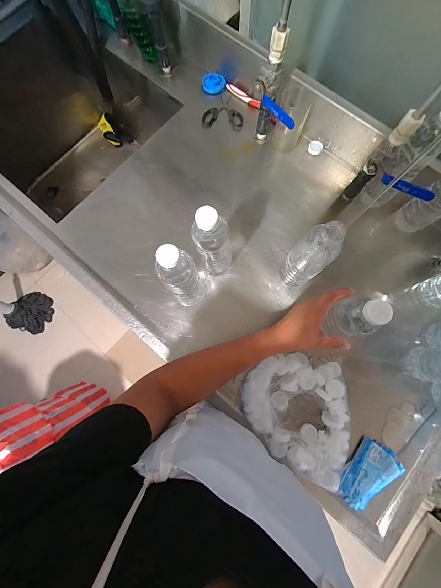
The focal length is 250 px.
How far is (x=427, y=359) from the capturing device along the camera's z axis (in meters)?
0.467

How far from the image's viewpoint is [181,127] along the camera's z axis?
612mm

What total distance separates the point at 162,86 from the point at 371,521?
1061 millimetres

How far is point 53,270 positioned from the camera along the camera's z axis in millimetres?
1484

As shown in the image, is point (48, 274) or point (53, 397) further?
point (48, 274)

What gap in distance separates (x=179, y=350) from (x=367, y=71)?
26.72 inches

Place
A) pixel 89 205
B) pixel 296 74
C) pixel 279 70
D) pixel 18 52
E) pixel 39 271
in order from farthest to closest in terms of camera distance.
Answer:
pixel 39 271, pixel 18 52, pixel 89 205, pixel 296 74, pixel 279 70

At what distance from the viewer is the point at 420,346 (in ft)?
1.556

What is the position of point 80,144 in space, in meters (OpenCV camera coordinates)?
(-0.574, -0.611, 1.003)

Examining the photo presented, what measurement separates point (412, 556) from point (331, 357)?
1406 millimetres

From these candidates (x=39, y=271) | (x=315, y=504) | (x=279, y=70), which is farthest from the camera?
(x=39, y=271)

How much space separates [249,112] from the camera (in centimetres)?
60.5

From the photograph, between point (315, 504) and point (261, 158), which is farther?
point (261, 158)

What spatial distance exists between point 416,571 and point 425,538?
140mm

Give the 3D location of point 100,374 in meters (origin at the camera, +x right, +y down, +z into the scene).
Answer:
(-0.687, 0.461, 1.404)

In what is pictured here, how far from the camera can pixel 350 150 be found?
54.3 cm

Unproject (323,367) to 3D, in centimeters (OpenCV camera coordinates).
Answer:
(19.8, 14.2, 47.3)

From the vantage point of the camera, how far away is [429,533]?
1121mm

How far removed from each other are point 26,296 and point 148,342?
132.4 cm

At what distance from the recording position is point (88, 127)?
102.0cm

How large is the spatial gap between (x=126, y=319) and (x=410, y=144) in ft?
1.954

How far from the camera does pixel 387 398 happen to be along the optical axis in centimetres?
47.4
